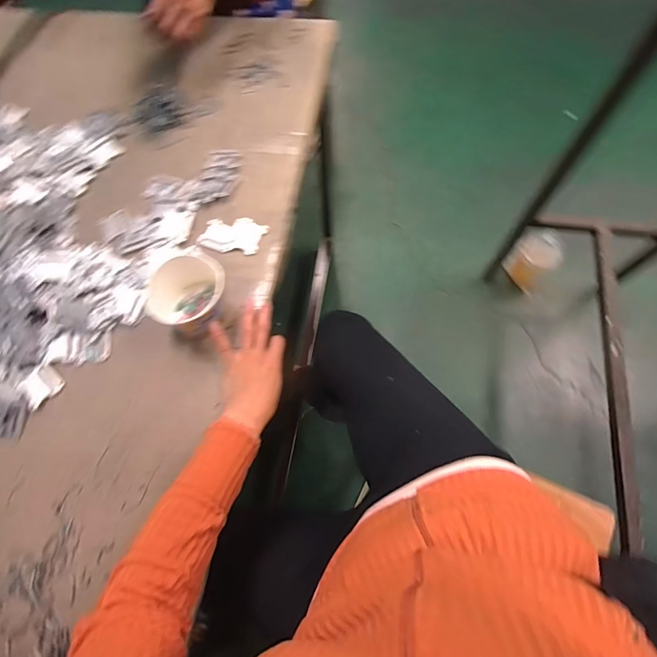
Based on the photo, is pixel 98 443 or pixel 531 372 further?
pixel 531 372

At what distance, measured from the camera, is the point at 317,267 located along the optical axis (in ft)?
4.53

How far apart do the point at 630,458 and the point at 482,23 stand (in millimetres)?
2145

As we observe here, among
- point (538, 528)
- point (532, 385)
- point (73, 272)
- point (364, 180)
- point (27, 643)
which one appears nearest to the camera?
point (538, 528)

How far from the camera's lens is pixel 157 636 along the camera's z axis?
31.7 centimetres

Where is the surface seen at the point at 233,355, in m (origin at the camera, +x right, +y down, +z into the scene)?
(-0.121, 0.033, 0.507)

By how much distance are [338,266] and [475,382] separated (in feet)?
2.00

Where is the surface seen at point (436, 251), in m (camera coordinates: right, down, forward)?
(0.372, -0.271, 1.455)

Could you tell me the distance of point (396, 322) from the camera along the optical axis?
140.6 cm

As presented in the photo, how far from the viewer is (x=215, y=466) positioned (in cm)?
41.9

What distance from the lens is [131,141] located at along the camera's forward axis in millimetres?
680

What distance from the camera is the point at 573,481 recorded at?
1234 millimetres

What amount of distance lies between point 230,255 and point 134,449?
28.9 centimetres

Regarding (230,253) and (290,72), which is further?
(290,72)

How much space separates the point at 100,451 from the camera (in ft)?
1.60

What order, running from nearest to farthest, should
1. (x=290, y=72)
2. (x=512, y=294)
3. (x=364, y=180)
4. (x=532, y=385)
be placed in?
(x=290, y=72), (x=532, y=385), (x=512, y=294), (x=364, y=180)

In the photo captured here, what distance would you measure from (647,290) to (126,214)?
146.3 cm

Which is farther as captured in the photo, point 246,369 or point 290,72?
point 290,72

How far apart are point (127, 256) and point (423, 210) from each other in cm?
129.6

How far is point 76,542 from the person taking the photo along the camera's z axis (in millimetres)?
453

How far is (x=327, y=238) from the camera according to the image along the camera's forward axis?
137.9cm

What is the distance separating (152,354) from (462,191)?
152.9 cm

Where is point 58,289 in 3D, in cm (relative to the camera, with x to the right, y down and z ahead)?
(-37.4, -5.5, 54.3)
